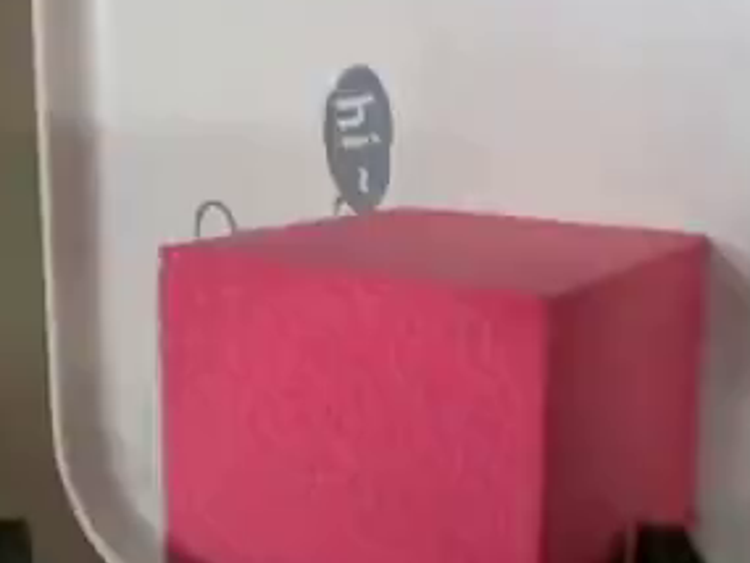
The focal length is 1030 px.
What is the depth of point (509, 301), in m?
0.12
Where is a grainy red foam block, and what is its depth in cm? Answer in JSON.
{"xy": [427, 411], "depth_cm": 12.4}
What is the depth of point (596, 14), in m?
0.17
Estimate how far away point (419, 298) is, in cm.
12.4
